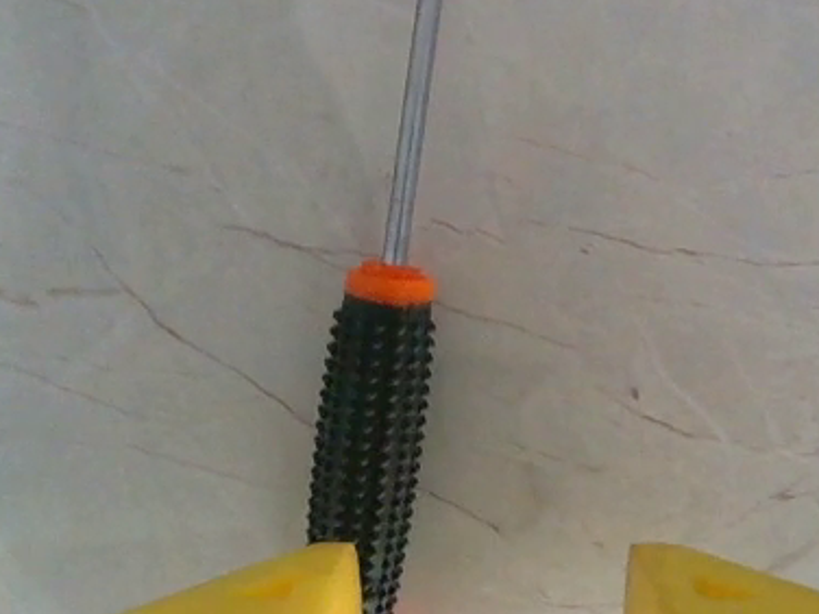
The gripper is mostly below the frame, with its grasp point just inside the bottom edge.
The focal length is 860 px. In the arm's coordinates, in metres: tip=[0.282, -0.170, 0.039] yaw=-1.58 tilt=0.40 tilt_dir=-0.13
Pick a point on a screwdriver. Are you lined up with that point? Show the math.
Screwdriver: at (371, 440)
Spot straight below the gripper: (484, 520)
Offset right in the picture ≈ -0.013 m
Offset up in the picture ≈ 0.014 m
Picture right, in the arm's axes = (cos(yaw), sin(yaw)) = (cos(-1.58), sin(-1.58)) = (-0.009, -1.000)
Picture up, in the arm's axes = (-sin(yaw), cos(yaw)) = (1.000, -0.009)
Move = offset right * picture right + offset up * picture up = -0.013 * (-0.009, -1.000) + 0.014 * (1.000, -0.009) = (0.014, 0.013) m
New position = tip + move = (0.282, -0.170) + (0.014, 0.013) = (0.296, -0.157) m
Length of the move = sqrt(0.014^2 + 0.013^2) = 0.019 m
Lined up (within 0.02 m)? 0.019 < 0.02, so yes
